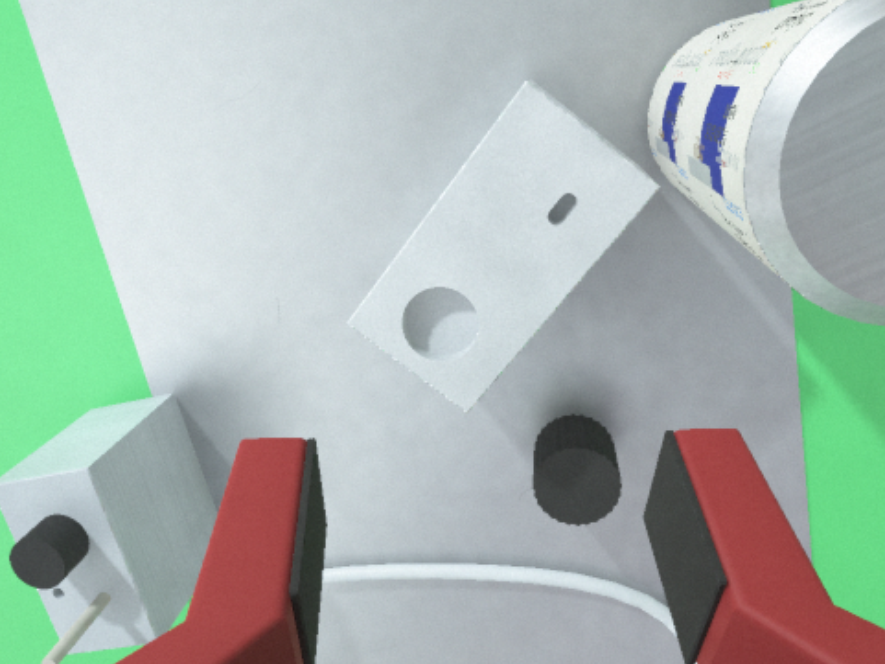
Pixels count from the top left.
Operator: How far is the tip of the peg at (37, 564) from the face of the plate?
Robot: Approx. 0.014 metres
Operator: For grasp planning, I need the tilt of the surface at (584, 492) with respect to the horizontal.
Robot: Approx. 0°
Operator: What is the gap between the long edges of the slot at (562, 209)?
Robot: Approx. 0.005 metres
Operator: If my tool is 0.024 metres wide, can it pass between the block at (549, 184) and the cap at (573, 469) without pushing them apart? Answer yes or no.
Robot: Yes
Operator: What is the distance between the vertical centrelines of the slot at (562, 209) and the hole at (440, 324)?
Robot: Approx. 0.045 metres
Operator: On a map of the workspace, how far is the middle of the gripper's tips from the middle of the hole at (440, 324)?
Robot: Approx. 0.023 metres
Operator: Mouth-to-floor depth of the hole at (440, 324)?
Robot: Approx. 0.006 metres
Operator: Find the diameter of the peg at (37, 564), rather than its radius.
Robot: Approx. 0.017 metres
